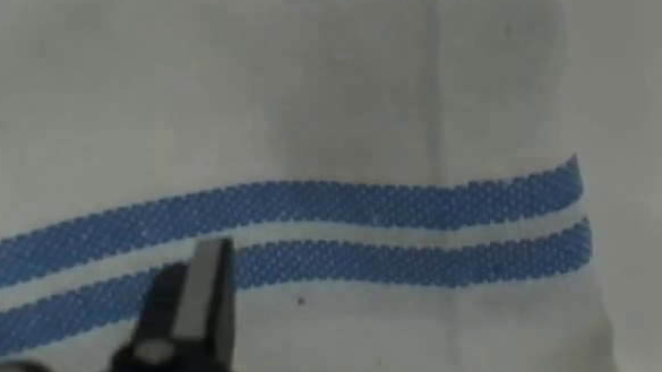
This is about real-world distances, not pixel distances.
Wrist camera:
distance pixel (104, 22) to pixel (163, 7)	1.3 cm
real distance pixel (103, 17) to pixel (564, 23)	10.2 cm
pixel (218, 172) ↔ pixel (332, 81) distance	3.3 cm
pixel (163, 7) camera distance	17.9 cm
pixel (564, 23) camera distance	18.8 cm
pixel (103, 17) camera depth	17.8 cm
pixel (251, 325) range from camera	19.9 cm
